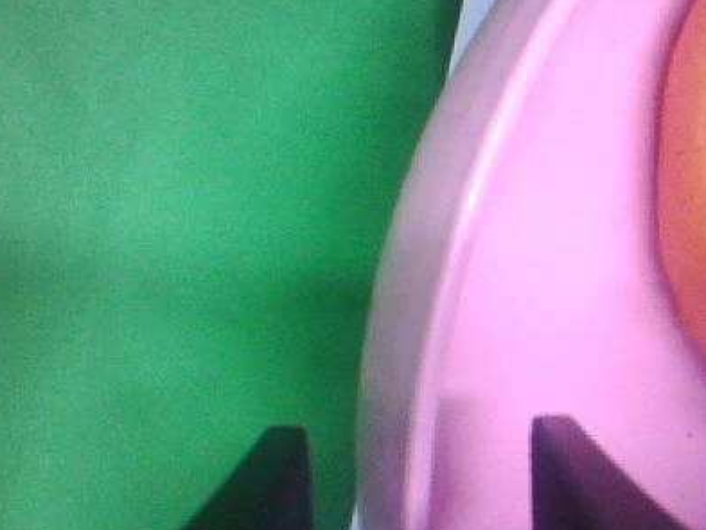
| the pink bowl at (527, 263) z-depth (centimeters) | 15.1 |
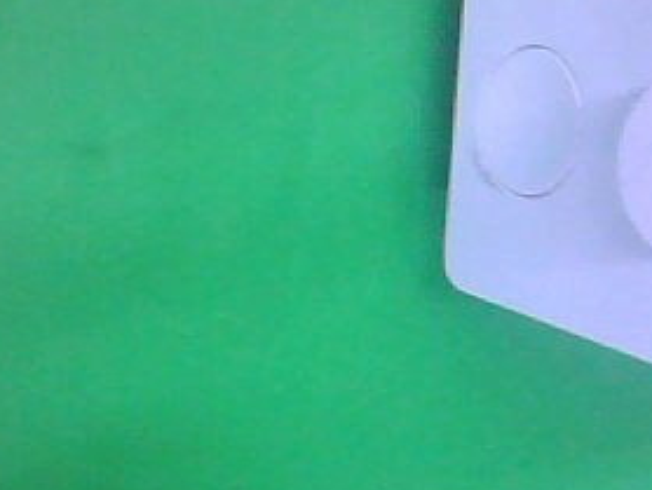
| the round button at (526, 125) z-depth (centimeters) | 27.5 |
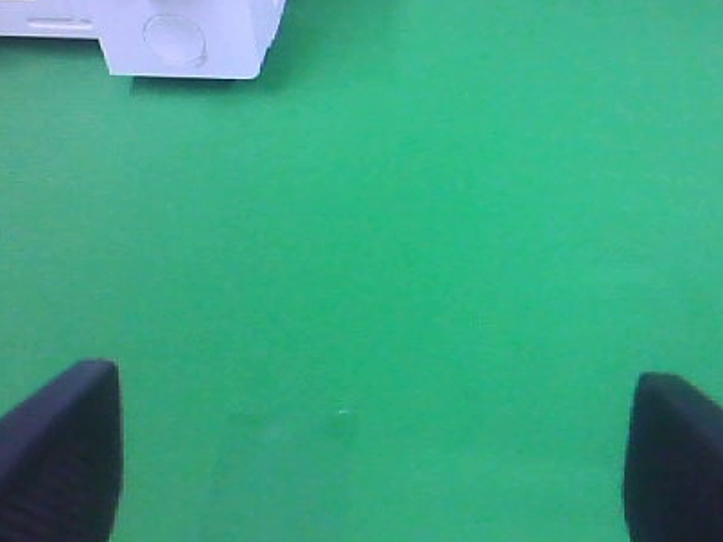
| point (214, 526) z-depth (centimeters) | 37.5 |
